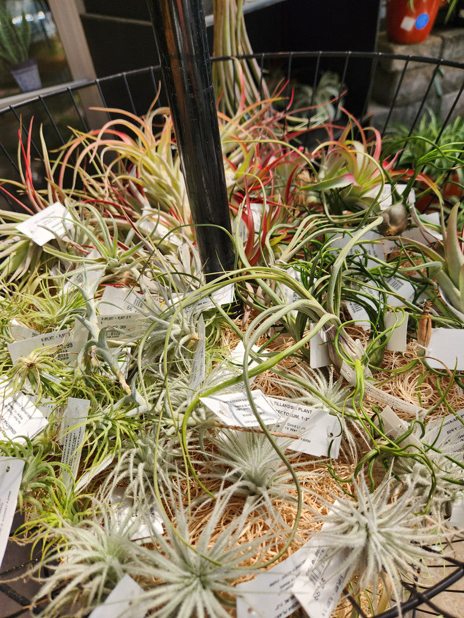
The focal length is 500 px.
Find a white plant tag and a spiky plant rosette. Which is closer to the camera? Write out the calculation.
White plant tag: pixel (73, 435), depth ≈ 35.5 cm
Spiky plant rosette: pixel (378, 536), depth ≈ 29.5 cm
Compare the depths: 29.5 < 35.5
Answer: spiky plant rosette
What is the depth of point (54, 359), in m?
0.394
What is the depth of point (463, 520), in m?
0.318
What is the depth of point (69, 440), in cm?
35.5
